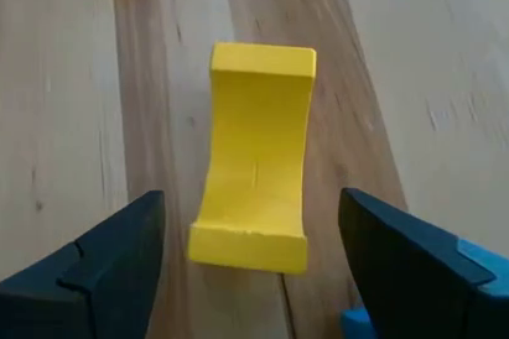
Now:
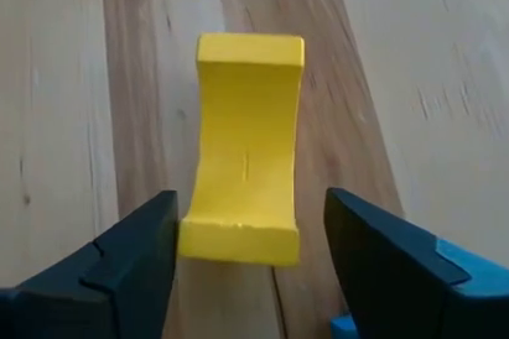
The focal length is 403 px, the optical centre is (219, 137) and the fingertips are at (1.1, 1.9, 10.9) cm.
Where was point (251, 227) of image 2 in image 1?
[260, 234]
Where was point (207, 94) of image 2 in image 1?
[219, 103]
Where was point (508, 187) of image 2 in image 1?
out of view
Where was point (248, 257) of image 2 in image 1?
[257, 264]
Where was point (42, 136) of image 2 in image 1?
[55, 143]
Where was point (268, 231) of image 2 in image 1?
[277, 239]
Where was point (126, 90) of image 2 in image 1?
[137, 98]
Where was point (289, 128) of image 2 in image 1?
[299, 138]
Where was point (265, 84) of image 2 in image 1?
[275, 98]
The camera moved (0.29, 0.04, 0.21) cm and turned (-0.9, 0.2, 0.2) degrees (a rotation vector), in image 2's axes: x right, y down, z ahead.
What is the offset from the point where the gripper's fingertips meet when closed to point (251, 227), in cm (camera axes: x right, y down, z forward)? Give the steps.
Match in image 1: (260, 234)
Lens distortion: small
Corrected for the turn = (260, 234) rotated by (0.9, -0.2, -0.2) degrees = (259, 227)
Shift in x = 259 - 251 = 8 px, too small to triangulate
Depth by eye ≈ 9.7 cm
Right of the camera = (x - centre x) × depth / focal length = (251 - 219) × 9.7 / 403 = 0.8 cm
Down from the camera = (y - centre y) × depth / focal length = (227 - 137) × 9.7 / 403 = 2.2 cm
From the fingertips = (right, down, depth) - fingertips = (0.8, 2.2, 9.7) - (1.1, 1.9, 10.9) = (-0.3, 0.3, -1.2) cm
Would the fingertips close on that exact spot? yes
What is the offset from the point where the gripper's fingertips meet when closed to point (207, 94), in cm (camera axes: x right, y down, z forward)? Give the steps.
Match in image 1: (219, 103)
Lens distortion: small
Corrected for the turn = (219, 103) rotated by (0.9, -0.2, -0.2) degrees = (217, 97)
Shift in x = 217 - 207 = 10 px
Pixels from centre = 217 - 219 = -2 px
Depth = (focal length × move right - pixels from centre × move ahead) / shift = (403 × 0.29 - (-2) × 0.21) / 10 = (116.87 - (-0.42)) / 10 = 117.29 / 10 = 11.7 cm
Right of the camera = (x - centre x) × depth / focal length = (207 - 219) × 11.7 / 403 = -0.3 cm
Down from the camera = (y - centre y) × depth / focal length = (94 - 137) × 11.7 / 403 = -1.2 cm
From the fingertips = (right, down, depth) - fingertips = (-0.3, -1.2, 11.7) - (1.1, 1.9, 10.9) = (-1.4, -3.1, 0.8) cm
Would the fingertips close on that exact spot? no
